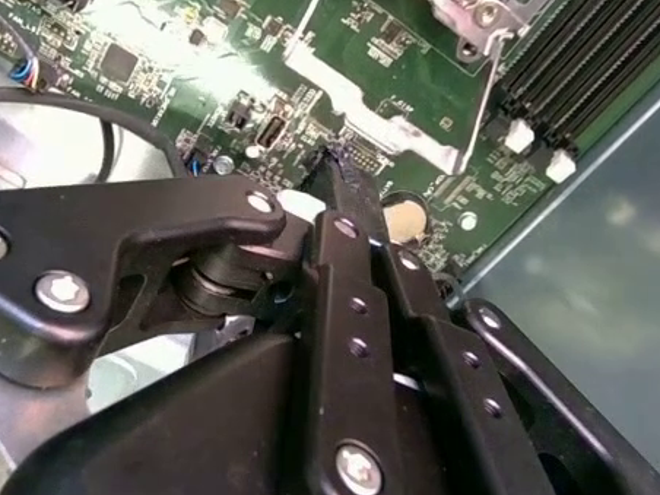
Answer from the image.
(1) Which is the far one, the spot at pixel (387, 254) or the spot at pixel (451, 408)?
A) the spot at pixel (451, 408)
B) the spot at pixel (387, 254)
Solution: B)
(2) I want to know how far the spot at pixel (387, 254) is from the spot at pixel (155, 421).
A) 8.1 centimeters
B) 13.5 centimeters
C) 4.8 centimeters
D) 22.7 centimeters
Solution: A)
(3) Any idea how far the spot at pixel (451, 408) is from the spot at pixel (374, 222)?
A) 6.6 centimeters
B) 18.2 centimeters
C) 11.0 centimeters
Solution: A)
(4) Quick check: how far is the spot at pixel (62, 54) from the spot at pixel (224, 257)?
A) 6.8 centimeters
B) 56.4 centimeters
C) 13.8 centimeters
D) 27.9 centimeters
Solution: C)
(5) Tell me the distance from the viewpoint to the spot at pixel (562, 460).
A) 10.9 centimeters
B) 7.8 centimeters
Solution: A)
